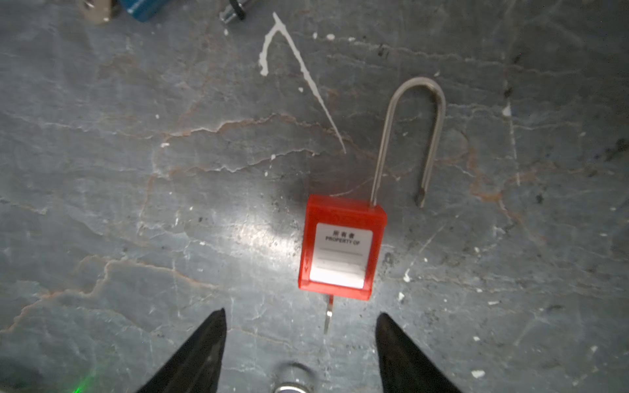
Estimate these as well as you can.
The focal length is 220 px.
sideways offset the red padlock vs gripper
(in centimeters) A rough figure will do. Format: JSON Use signs: + is right. -> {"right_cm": 2}
Question for the scene: gripper goes 1cm ahead in its facing direction — is the red padlock still beyond it? Format: JSON -> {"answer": true}
